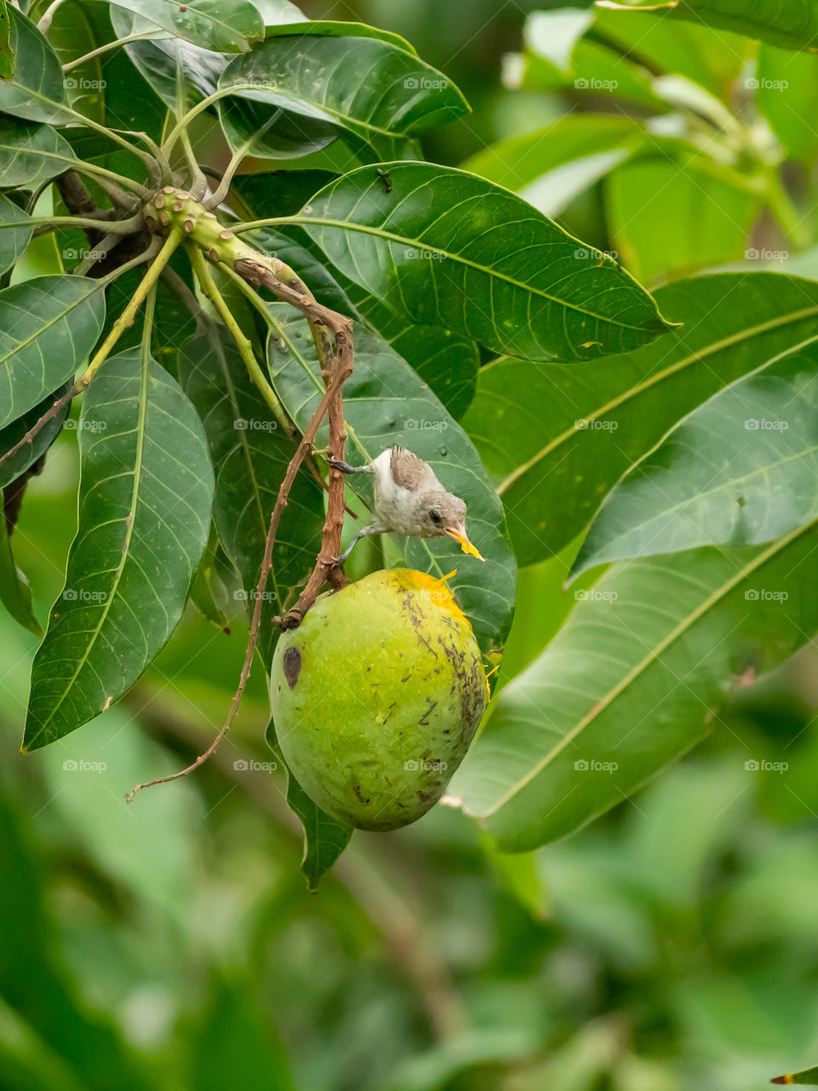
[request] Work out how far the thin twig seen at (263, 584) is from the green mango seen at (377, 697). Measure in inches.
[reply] 2.7 in
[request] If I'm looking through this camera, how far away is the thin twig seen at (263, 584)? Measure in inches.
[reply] 24.0 in
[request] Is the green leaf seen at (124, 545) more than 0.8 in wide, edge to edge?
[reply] yes
